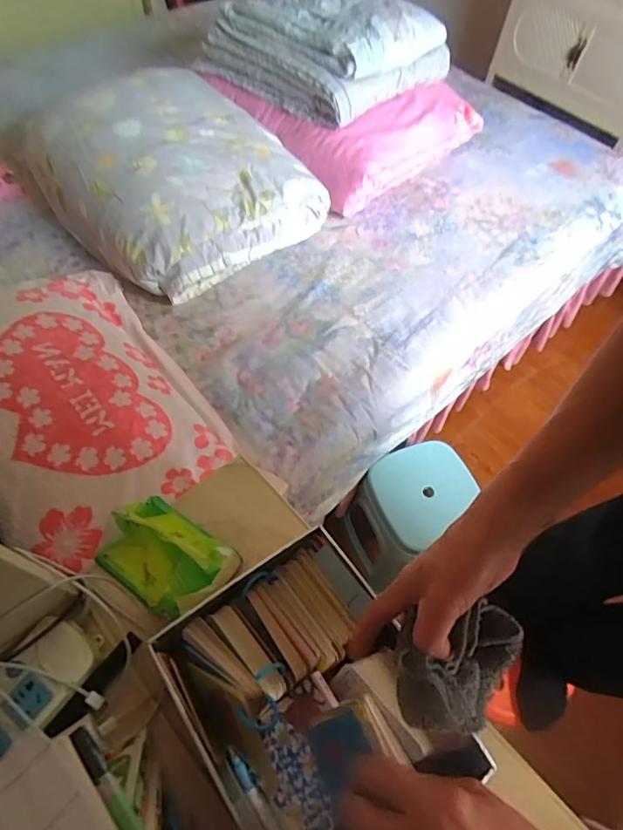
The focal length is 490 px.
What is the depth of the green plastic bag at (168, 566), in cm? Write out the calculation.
Opposite edges: (113, 514), (218, 589)
Physical span ≈ 13.4 cm
Apparent span = √((218 - 113)² + (589 - 514)²) = 129 px
Depth = focal length · physical span / apparent span = 490 · 13.4 / 129 = 50.9 cm
